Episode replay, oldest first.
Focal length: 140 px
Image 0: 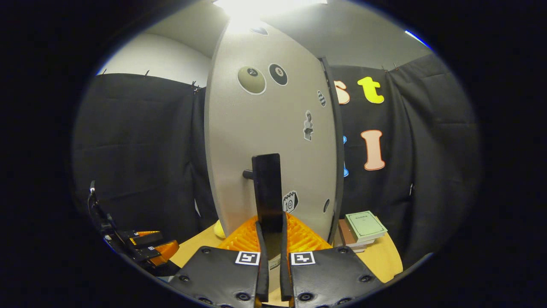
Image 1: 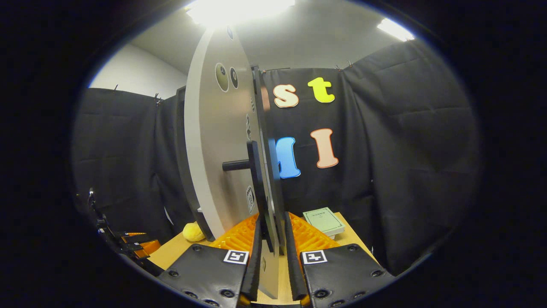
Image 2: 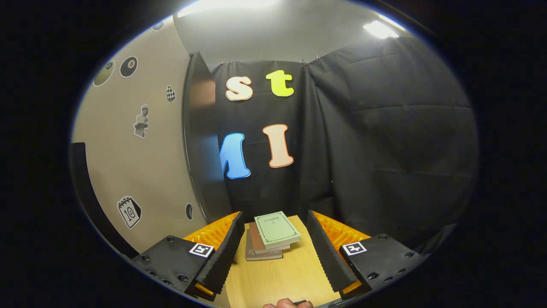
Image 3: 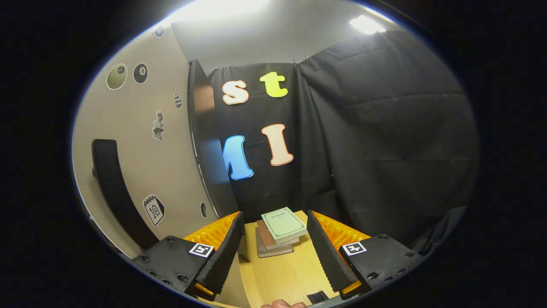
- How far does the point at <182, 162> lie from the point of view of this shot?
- approx. 244 mm
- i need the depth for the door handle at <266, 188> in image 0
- approx. 109 mm
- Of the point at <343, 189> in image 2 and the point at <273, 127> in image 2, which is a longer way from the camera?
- the point at <273, 127> in image 2
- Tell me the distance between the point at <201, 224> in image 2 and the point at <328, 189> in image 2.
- approx. 809 mm
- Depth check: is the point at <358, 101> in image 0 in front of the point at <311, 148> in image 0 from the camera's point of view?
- no
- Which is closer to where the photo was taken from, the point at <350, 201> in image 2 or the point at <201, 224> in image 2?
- the point at <201, 224> in image 2
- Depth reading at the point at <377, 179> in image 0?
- approx. 756 mm
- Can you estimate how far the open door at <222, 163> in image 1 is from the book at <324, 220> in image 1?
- approx. 704 mm
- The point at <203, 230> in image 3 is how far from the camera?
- approx. 92 mm
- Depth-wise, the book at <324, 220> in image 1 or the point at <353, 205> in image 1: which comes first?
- the book at <324, 220> in image 1
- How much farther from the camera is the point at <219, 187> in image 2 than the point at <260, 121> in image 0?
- 377 mm
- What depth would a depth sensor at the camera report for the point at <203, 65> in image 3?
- approx. 786 mm
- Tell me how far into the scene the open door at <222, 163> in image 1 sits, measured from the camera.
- approx. 118 mm
